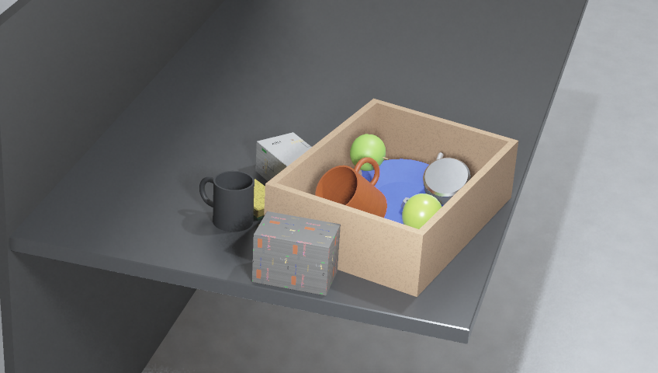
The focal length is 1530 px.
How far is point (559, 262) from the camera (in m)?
4.01
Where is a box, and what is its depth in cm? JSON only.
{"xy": [296, 252], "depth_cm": 250.8}
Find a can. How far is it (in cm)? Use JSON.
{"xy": [445, 178], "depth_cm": 272.4}
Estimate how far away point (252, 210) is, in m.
2.70
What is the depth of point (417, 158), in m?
2.91
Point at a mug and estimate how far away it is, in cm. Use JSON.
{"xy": [353, 188], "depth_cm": 270.0}
